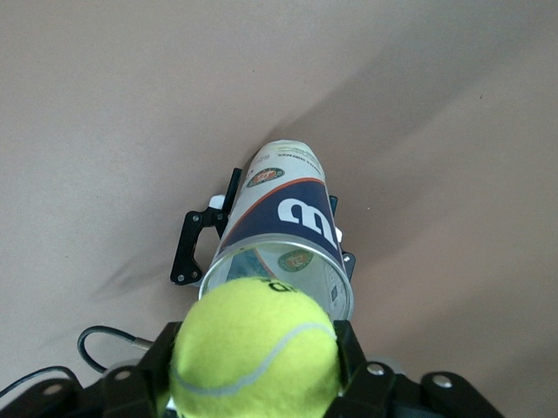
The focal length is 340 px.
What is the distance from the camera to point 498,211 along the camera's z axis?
384mm

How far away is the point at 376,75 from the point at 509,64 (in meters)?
0.126

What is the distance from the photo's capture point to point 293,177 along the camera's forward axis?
226 millimetres

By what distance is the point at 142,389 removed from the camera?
0.331 ft

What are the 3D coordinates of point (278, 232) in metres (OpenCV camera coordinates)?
(-0.001, 0.011, 0.163)

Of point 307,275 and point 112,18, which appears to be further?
point 112,18

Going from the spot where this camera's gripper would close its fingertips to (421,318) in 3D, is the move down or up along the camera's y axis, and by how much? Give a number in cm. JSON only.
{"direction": "down", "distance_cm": 8.7}

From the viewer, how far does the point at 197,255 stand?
0.387 meters

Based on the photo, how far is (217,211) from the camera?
0.314m

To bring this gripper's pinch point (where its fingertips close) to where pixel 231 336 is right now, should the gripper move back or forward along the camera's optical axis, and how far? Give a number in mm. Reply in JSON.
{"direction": "back", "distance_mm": 50}

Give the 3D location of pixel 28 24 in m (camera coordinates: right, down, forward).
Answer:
(-0.217, -0.160, 0.288)

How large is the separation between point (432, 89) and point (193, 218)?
0.842 feet

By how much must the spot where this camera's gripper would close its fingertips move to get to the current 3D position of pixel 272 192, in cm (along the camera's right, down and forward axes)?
(0.6, -7.0, 4.3)

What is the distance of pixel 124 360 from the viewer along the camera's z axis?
46.7 cm

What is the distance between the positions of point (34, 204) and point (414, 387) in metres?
0.404

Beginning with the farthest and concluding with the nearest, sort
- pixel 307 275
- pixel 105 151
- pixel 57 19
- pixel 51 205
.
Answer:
pixel 51 205 → pixel 105 151 → pixel 57 19 → pixel 307 275

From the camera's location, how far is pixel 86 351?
1.507ft

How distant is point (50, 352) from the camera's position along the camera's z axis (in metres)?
0.456

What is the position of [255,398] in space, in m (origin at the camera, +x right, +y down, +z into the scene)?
(-0.008, 0.058, 0.104)

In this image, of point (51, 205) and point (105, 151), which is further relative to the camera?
point (51, 205)

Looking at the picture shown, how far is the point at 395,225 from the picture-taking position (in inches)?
15.28

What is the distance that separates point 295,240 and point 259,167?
11.5 cm

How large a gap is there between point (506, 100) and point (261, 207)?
290 millimetres

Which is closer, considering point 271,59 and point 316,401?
point 316,401

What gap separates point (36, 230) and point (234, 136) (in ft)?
0.820

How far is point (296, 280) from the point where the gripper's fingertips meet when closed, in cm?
3.2

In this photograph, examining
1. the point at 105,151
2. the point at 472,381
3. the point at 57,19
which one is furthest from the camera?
the point at 472,381
